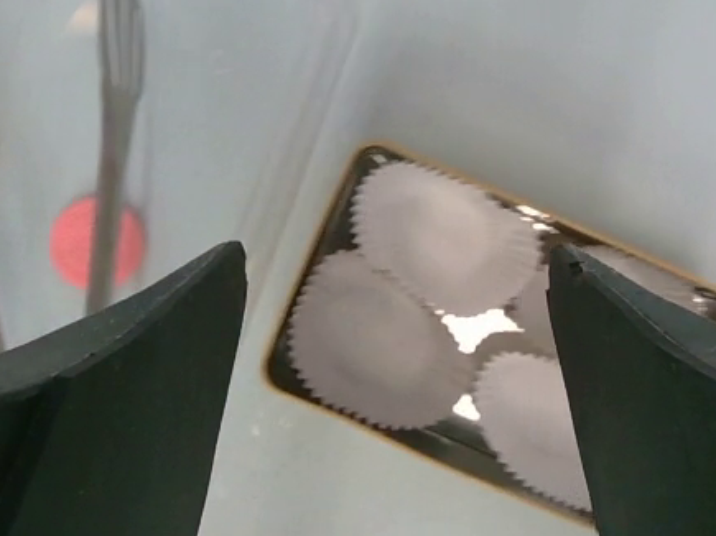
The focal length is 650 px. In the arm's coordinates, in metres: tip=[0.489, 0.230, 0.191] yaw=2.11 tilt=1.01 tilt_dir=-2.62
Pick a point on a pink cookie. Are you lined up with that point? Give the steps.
Pink cookie: pixel (71, 231)
Spot straight below the gripper: (392, 259)
Gap right in the picture: about -0.155 m
Gap up in the picture: about 0.015 m
Picture right, in the arm's axes = (cos(yaw), sin(yaw)) = (cos(2.11), sin(2.11)) = (-0.513, 0.858)
Picture up, in the arm's axes = (-sin(yaw), cos(yaw)) = (-0.858, -0.513)
Move = gap right * picture right + gap up * picture up = -0.155 * (-0.513, 0.858) + 0.015 * (-0.858, -0.513) = (0.067, -0.141) m
Goal = tip + move = (0.489, 0.230) + (0.067, -0.141) = (0.556, 0.089) m
Length of the move = sqrt(0.067^2 + (-0.141)^2) = 0.156 m
Lined up (within 0.02 m)? 0.156 >= 0.02, so no
